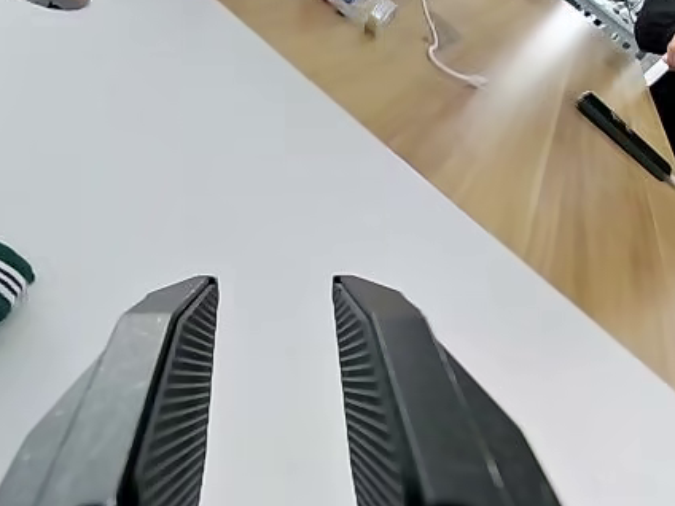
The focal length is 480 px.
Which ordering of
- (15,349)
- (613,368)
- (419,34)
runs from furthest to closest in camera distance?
(419,34) > (613,368) > (15,349)

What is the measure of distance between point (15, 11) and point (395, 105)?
268mm

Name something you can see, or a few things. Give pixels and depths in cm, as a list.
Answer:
- long pale wooden desk (526, 169): 46.5 cm

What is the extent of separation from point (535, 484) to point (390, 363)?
0.83 inches

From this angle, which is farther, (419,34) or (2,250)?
(419,34)

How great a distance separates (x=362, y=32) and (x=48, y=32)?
0.987 feet

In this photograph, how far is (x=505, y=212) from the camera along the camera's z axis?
0.382 m

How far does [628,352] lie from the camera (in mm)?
348

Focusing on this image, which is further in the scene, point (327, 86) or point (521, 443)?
point (327, 86)

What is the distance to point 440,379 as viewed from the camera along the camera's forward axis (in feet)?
0.218

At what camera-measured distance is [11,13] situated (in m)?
0.222

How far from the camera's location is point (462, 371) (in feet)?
0.223

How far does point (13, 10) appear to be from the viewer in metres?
0.224

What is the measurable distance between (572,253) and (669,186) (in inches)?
16.42

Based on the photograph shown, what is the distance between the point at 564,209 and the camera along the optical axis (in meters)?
0.452

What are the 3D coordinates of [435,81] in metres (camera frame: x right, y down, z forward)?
(0.093, -0.165, 0.483)

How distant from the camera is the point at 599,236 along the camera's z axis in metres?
0.456

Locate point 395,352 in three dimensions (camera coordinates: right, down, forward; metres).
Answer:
(0.008, 0.014, 0.070)
